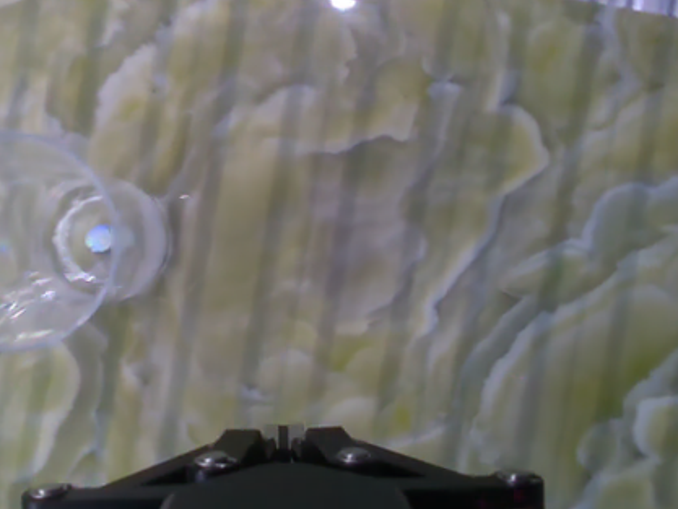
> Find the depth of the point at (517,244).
~0.426 metres
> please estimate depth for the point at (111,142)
~0.422 metres
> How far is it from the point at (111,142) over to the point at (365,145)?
~0.148 metres
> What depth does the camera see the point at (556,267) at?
~0.427 metres
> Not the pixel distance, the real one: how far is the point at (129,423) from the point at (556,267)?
~0.263 metres
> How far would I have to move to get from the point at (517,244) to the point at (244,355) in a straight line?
~0.170 metres
